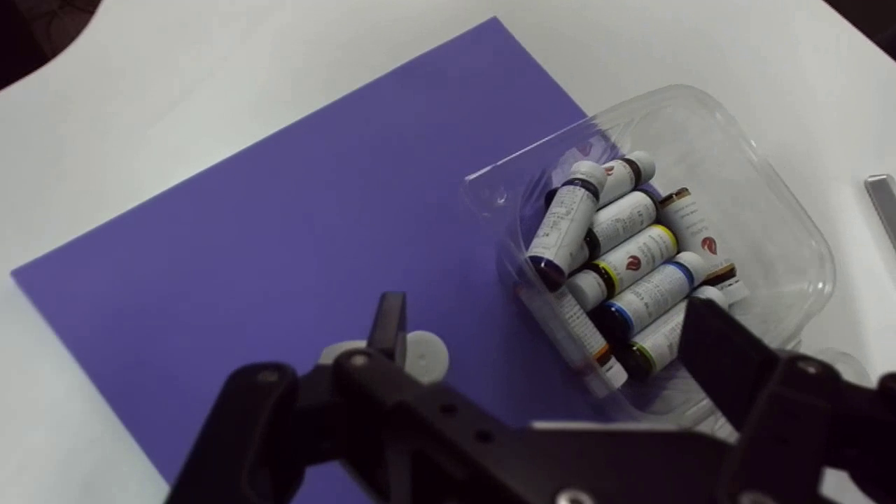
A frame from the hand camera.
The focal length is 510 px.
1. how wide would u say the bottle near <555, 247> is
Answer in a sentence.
The estimated width of the bottle near <555, 247> is 2.4 cm.
